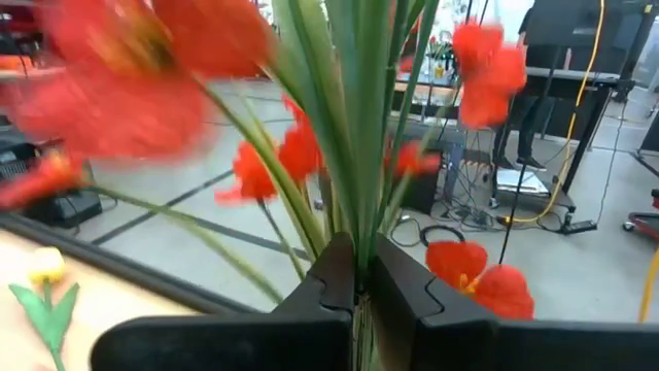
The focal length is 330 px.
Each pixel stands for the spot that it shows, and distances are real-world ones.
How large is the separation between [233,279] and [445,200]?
5.656 feet

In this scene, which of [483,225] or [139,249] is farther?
[483,225]

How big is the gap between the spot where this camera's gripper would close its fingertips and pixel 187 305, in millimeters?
357

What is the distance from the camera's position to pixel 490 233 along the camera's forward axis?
2298 millimetres

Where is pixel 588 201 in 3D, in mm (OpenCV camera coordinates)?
(2197, 116, 2822)

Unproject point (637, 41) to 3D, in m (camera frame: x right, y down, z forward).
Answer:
(1.777, -0.847, 1.921)

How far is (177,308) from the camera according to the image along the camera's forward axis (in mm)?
391

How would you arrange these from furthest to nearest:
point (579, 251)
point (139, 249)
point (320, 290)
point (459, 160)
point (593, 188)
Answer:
point (593, 188) → point (459, 160) → point (579, 251) → point (139, 249) → point (320, 290)

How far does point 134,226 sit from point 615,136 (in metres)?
5.433

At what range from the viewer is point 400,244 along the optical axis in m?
2.084

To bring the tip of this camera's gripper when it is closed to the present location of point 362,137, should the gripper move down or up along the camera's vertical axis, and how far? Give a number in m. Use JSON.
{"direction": "up", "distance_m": 0.031}

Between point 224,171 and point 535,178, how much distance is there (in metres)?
2.680

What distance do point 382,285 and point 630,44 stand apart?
269.7 centimetres

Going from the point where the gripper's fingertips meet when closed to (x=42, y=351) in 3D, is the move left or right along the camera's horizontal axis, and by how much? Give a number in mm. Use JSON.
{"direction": "left", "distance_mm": 300}

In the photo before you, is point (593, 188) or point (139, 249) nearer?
point (139, 249)

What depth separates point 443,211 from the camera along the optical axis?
8.243 ft

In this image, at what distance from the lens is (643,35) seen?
189.6 centimetres

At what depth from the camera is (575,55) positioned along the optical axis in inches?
83.24

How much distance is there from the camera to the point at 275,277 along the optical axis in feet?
5.819

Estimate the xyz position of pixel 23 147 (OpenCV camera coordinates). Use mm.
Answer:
(-1630, -211, 1748)

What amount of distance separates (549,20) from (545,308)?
178.1 centimetres

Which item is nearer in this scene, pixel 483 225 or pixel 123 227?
pixel 123 227

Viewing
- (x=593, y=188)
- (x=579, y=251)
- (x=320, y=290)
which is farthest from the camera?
(x=593, y=188)

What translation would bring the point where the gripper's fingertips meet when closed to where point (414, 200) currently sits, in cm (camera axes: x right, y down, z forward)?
(61.1, 7.5, 238.3)

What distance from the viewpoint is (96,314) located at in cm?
37.7

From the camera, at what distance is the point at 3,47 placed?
2.796 meters

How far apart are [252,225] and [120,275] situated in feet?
5.917
